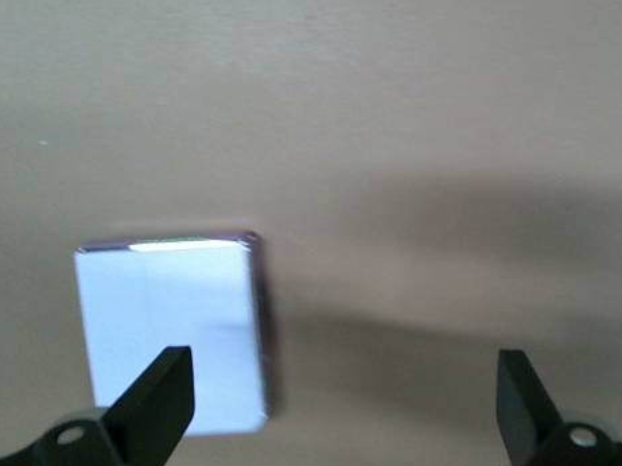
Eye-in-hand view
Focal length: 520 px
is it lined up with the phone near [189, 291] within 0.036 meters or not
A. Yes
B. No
B. No
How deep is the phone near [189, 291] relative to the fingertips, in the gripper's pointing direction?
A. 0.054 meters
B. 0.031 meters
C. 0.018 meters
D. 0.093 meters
A. 0.054 meters
